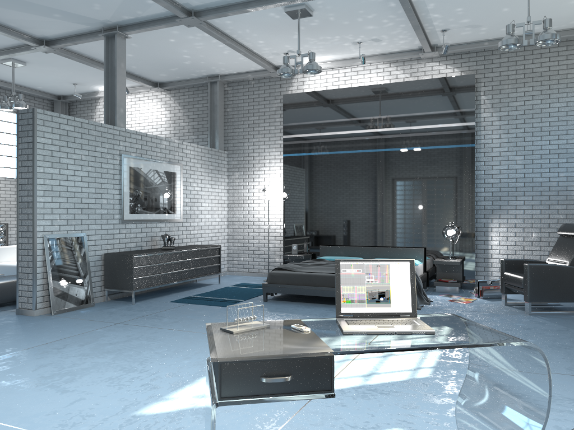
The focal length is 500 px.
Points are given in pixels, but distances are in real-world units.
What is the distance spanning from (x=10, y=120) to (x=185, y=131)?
3976mm

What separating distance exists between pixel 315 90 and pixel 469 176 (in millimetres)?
3134

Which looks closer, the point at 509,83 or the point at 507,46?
the point at 507,46

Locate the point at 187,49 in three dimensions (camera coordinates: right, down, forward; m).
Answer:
(-1.67, -2.78, 8.35)

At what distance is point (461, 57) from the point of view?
8255mm

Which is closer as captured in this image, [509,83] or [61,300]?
[61,300]

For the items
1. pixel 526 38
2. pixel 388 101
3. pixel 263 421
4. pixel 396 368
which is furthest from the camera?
pixel 388 101

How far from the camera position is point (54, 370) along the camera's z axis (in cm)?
389

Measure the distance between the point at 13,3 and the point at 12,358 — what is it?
4804mm

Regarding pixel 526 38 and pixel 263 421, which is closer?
pixel 263 421

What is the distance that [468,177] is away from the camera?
318 inches

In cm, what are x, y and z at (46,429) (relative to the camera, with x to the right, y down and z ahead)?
(-137, 122, 282)

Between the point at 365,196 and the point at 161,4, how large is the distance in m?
4.52

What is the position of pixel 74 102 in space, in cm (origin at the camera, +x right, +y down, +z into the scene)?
(-502, -266, 1176)

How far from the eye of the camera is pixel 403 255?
8.35m

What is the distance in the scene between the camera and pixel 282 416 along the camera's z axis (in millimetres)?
2992

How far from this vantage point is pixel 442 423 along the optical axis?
290cm

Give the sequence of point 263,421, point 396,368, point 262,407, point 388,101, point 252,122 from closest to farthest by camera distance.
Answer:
point 263,421
point 262,407
point 396,368
point 388,101
point 252,122

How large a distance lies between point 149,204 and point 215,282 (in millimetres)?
1984

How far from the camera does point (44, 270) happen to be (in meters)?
6.09

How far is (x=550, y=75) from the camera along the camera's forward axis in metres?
7.72

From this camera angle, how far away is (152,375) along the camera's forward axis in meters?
3.75

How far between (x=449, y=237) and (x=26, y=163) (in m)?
6.09
